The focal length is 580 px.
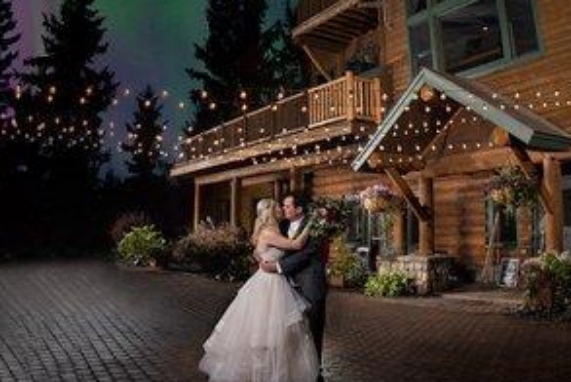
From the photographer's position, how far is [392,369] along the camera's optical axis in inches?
278

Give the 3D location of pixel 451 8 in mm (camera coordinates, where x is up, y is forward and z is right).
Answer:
(4603, 14405, 4159)

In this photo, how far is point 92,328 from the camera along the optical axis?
9127 millimetres

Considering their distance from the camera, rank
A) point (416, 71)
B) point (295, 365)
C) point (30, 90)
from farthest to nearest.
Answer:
point (30, 90), point (416, 71), point (295, 365)

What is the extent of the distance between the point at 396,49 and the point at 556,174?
6.54 meters

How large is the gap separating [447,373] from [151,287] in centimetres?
858

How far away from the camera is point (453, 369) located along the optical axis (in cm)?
701

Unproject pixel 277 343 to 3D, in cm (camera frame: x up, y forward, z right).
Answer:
(-149, 597, -9)

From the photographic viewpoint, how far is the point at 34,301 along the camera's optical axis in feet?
38.5

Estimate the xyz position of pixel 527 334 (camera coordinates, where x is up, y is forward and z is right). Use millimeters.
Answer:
(-2004, 8745, 3439)

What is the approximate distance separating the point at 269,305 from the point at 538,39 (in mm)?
9763

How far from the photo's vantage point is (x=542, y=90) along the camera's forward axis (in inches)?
497

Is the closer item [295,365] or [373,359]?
[295,365]

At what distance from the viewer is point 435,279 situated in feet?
42.3

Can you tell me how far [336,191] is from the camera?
61.8ft

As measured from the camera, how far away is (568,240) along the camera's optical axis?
13509 mm

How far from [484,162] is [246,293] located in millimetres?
6676

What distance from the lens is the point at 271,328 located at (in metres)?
6.02

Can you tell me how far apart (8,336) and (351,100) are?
32.0ft

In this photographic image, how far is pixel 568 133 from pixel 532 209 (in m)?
2.43

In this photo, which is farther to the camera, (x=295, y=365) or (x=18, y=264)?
(x=18, y=264)

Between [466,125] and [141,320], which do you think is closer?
[141,320]

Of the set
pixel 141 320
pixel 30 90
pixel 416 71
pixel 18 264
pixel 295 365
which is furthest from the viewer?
pixel 30 90
